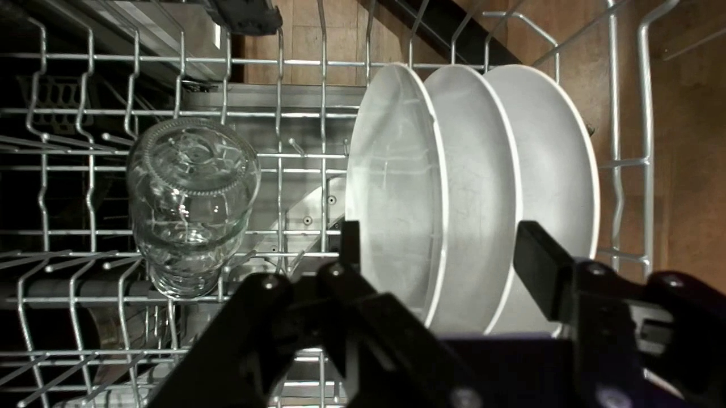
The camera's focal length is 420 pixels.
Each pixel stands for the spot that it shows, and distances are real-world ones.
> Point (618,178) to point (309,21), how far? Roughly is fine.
88 centimeters
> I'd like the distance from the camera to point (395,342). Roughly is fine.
8 centimeters
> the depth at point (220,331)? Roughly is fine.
10 centimeters
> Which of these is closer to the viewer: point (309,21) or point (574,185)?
Point (574,185)
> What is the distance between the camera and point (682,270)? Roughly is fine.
102 centimeters
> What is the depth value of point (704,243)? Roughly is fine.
102 centimeters
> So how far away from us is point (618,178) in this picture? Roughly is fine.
28 centimeters
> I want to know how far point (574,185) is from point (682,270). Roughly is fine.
105 centimeters
